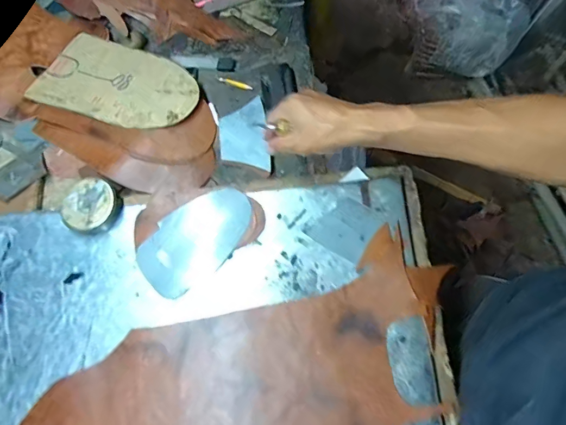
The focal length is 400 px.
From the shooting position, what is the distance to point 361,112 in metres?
0.418

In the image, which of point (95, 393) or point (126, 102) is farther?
point (126, 102)

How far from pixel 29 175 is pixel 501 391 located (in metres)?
0.666

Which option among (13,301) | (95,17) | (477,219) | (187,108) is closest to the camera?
(13,301)

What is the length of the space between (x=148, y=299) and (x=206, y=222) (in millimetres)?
122

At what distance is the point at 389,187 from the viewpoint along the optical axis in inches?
20.39

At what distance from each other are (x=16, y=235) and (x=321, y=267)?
0.431 meters

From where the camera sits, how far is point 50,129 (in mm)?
643

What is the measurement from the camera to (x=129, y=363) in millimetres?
481

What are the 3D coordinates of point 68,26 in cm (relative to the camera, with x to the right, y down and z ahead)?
(-39.8, -34.6, 73.9)

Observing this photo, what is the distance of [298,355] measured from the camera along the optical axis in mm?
469

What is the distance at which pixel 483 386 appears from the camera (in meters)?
0.385

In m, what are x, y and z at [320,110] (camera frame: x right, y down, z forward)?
(0.041, -0.111, 0.432)

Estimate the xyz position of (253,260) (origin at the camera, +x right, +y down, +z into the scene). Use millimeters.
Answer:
(-38, 62, 516)

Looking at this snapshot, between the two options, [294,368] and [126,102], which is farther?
[126,102]

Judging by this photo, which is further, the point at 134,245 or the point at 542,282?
the point at 134,245

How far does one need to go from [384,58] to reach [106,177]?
1.504m

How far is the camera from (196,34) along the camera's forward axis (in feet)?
2.392

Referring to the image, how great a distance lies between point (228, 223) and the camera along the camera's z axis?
20.95 inches

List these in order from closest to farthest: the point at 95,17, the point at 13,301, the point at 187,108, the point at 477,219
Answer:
1. the point at 13,301
2. the point at 187,108
3. the point at 95,17
4. the point at 477,219

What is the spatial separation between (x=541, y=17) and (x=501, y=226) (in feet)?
2.452

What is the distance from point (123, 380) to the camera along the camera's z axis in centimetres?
47.5

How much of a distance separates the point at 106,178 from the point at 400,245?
42.6 centimetres
